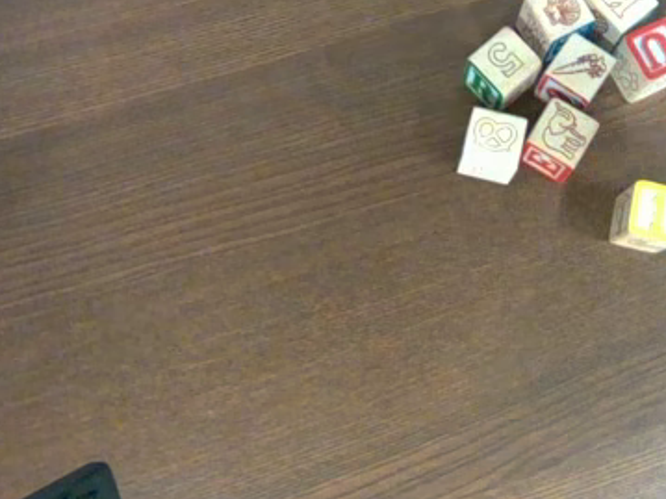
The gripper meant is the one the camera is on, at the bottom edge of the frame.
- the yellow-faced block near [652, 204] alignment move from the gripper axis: 0.124 m right, 0.034 m down
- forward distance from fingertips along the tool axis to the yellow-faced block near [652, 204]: 0.237 m
